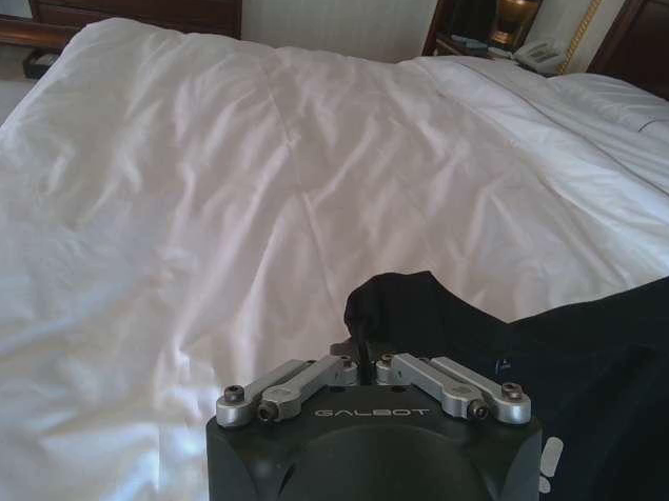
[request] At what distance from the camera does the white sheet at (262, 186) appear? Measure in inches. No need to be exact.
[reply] 27 inches
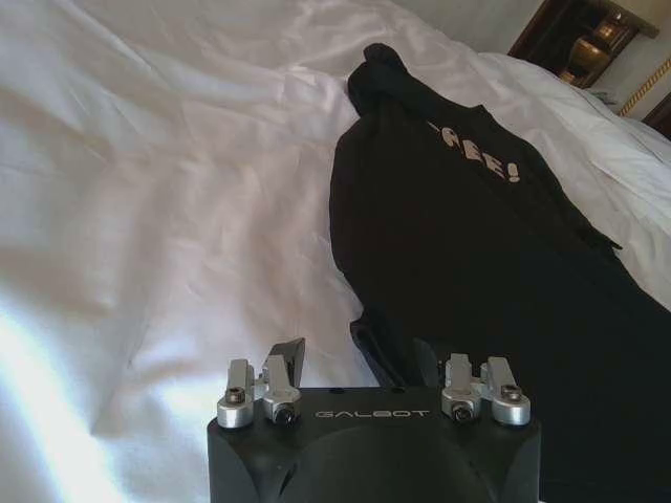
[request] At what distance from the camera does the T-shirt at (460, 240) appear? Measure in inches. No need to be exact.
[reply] 15 inches
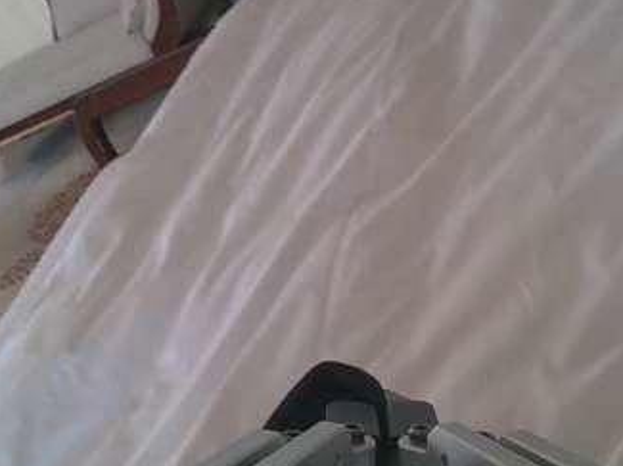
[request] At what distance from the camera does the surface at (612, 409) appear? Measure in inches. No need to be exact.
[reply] 18 inches
